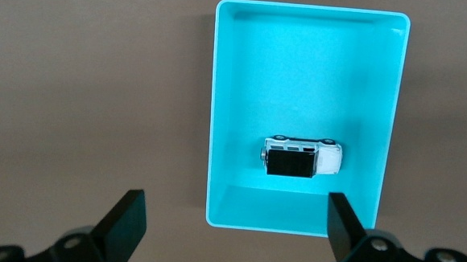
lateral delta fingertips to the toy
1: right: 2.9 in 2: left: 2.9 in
1
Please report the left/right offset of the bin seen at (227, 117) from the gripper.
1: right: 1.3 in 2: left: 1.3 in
2
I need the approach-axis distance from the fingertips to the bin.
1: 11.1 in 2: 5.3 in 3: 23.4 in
1
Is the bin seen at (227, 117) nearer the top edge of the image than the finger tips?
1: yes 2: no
1
